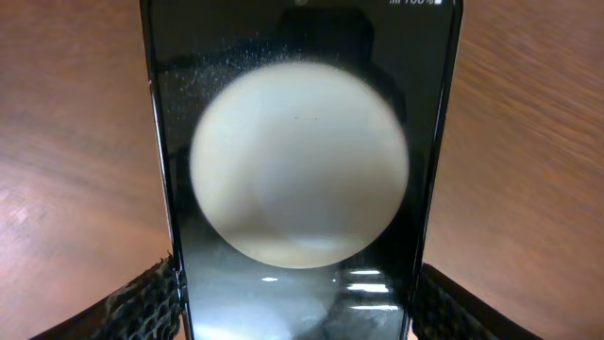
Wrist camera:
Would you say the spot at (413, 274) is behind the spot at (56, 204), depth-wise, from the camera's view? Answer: No
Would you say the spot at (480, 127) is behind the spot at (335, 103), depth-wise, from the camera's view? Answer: Yes
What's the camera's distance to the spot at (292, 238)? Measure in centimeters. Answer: 9.0cm
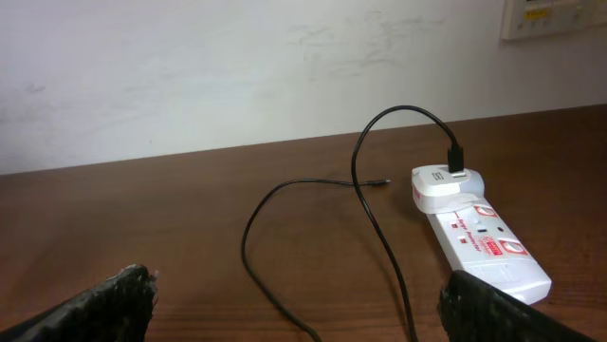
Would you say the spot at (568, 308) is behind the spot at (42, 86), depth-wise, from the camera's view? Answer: No
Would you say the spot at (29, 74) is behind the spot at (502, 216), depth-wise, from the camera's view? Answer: Yes
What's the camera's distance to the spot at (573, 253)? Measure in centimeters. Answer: 29.6cm
